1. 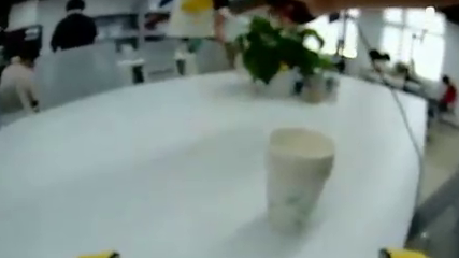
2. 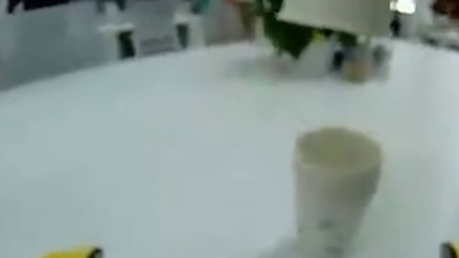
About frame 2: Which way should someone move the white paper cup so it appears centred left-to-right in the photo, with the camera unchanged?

Left.

